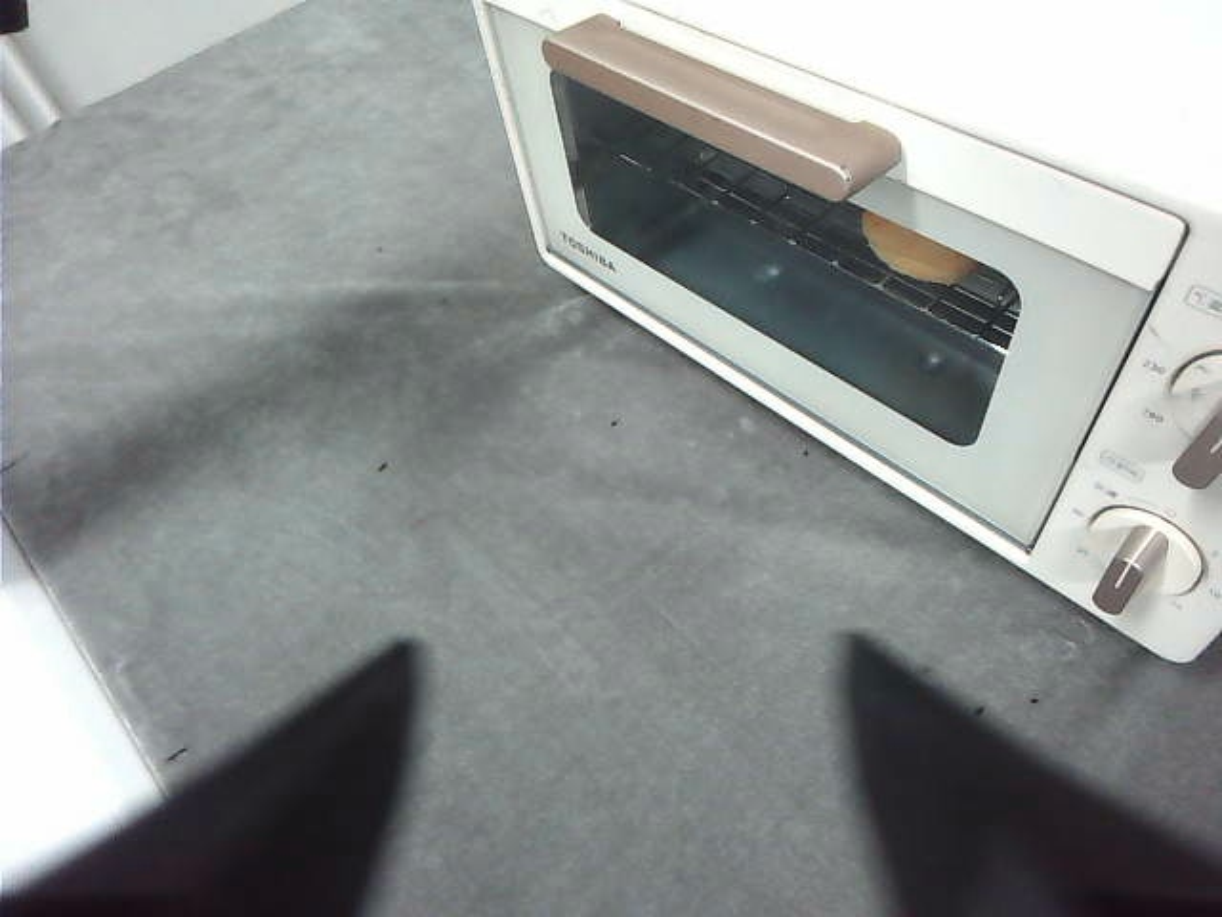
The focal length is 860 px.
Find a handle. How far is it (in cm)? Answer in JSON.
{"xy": [804, 144], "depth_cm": 25.0}
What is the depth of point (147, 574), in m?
0.420
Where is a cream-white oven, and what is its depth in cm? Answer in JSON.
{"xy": [1028, 354], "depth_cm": 27.6}
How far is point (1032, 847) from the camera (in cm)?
7.3
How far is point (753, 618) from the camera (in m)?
0.372
